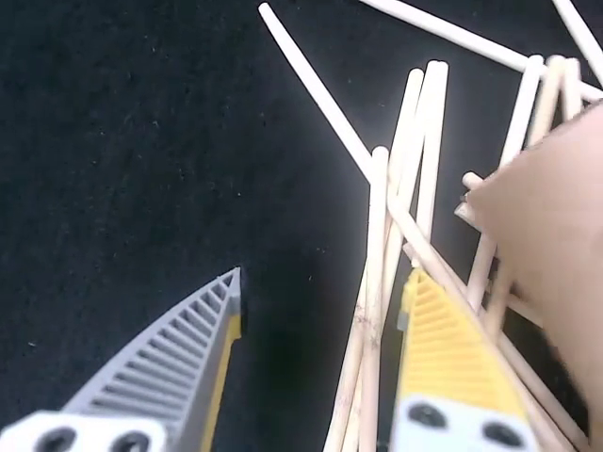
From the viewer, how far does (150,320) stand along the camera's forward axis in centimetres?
14.8

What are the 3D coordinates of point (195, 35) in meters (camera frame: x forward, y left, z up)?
(0.171, 0.038, 0.074)

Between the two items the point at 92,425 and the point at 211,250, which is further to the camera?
the point at 211,250

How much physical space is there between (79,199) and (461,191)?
5.55 inches

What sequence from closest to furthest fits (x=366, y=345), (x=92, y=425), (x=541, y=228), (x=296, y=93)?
(x=92, y=425), (x=541, y=228), (x=366, y=345), (x=296, y=93)

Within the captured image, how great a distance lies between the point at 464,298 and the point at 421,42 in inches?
4.03

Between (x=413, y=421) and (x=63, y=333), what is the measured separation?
0.12m

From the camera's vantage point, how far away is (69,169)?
15.8 cm

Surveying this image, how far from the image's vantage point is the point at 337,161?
163mm

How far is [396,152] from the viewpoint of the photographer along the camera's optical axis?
6.45 inches

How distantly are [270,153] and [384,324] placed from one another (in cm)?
7.5

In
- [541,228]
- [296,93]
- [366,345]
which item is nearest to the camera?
[541,228]

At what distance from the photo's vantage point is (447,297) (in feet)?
0.37

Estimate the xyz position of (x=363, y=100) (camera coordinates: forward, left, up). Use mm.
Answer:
(169, -29, 47)

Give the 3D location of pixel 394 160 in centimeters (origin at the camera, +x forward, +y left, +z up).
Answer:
(16.3, -3.9, 2.3)

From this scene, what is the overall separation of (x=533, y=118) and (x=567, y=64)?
0.03 meters

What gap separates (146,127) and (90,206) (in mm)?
36

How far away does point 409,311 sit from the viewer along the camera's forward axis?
11.3cm

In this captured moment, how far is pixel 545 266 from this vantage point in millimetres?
112

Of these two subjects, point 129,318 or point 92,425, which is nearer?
point 92,425

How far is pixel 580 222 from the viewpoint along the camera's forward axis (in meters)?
0.10

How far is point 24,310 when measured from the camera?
0.15 meters

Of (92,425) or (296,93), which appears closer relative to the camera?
(92,425)
